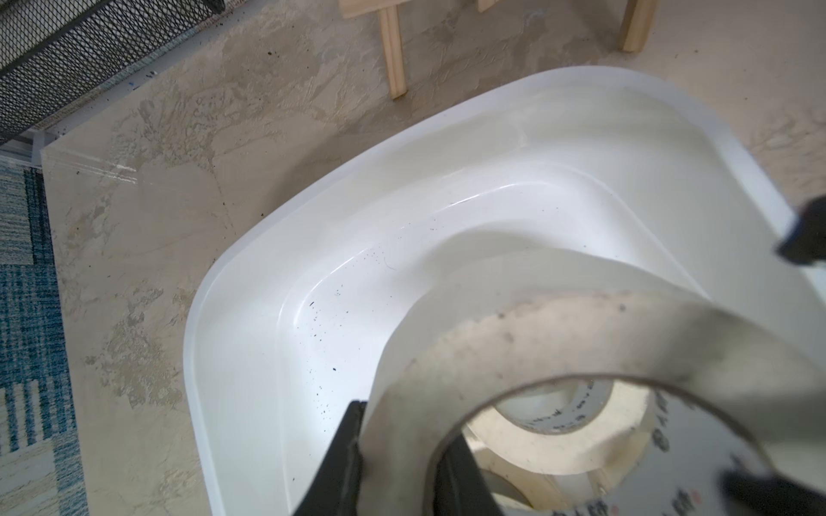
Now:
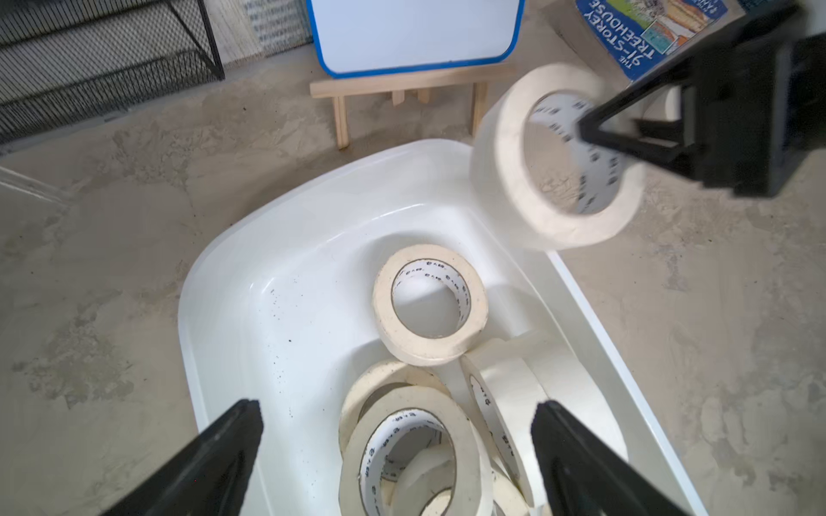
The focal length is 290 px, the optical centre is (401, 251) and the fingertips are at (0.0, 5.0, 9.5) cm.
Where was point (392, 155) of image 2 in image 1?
[473, 111]
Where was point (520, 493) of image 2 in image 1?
out of view
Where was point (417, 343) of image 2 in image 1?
[516, 440]
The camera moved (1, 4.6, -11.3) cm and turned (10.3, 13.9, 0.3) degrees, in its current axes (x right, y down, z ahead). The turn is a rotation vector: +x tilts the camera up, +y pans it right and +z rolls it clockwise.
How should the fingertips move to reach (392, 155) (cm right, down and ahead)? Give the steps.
Same point in image 1: (473, 111)
Lens distortion: small, but non-square pixels can throw off triangulation
Depth ≈ 27.1 cm
Right of the camera ≈ -0.8 cm
Down from the camera ≈ -8.4 cm
Offset = (right, down, depth) - fingertips = (-0.8, -8.4, 27.1) - (0.0, 5.0, 9.5) = (-0.8, -13.4, 17.6) cm
If I closed now, would that point be between the fingertips? no
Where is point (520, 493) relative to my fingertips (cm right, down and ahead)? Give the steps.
Same point in image 1: out of view, so can't triangulate
Depth ≈ 22.9 cm
Right of the camera ≈ 9.5 cm
Down from the camera ≈ 18.0 cm
Offset = (right, down, depth) - fingertips = (9.5, 18.0, 22.9) - (0.0, 5.0, 9.5) = (9.5, 13.0, 13.4) cm
If I closed now, would that point be between the fingertips? no
